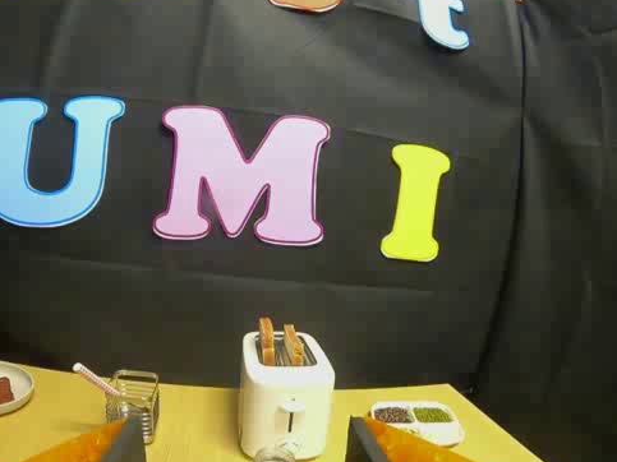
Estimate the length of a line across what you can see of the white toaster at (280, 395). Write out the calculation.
True span ≈ 12.0 cm
Edges: (239, 394), (331, 397)
Span in the image = √((331 − 239)² + (397 − 394)²) = 92 px
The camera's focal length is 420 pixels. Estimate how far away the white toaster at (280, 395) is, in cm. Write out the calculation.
Depth = focal length × true span / span in the image = 420 × 12.0 / 92 = 54.8 cm
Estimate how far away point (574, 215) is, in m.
0.785
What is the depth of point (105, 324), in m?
0.810
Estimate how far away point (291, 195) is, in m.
0.819
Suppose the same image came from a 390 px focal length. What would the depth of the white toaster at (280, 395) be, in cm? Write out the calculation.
Depth = focal length × true span / span in the image = 390 × 12.0 / 92 = 50.9 cm
